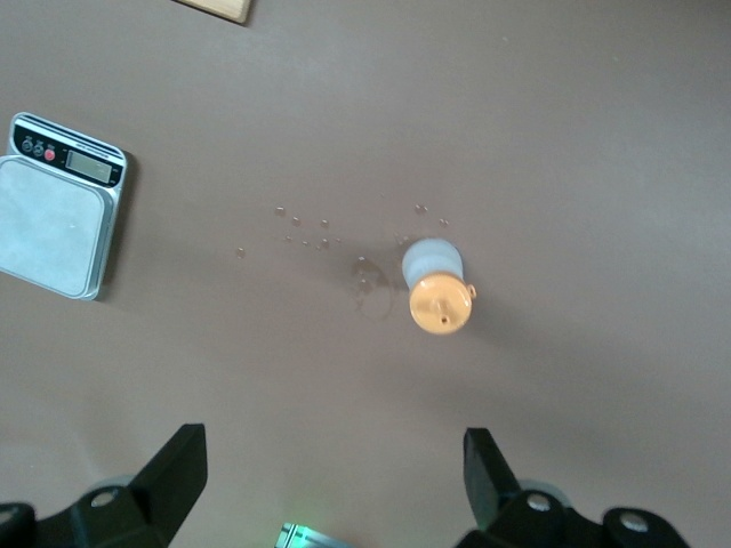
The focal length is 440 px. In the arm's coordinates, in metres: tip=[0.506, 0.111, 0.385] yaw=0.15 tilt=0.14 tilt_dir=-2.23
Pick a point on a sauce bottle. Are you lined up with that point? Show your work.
Sauce bottle: at (438, 282)
Going straight down, the gripper lands at: (387, 259)
Gap right in the image ≈ 0.051 m
Gap up in the image ≈ 0.008 m (measured parallel to the ground, though from here the point appears below the landing spot)
Image right, in the arm's axes = (cos(yaw), sin(yaw)) = (cos(0.15), sin(0.15)) = (0.989, 0.149)
Image up, in the arm's axes = (-sin(yaw), cos(yaw)) = (-0.149, 0.989)
Move = gap right × image right + gap up × image up = 0.051 × (0.989, 0.149) + 0.008 × (-0.149, 0.989) = (0.049, 0.016) m
Goal = tip + move = (0.506, 0.111) + (0.049, 0.016) = (0.555, 0.127) m
Distance to move = √(0.049² + 0.016²) = 0.052 m
Lined up (within 0.02 m)? 0.052 ≥ 0.02, so no
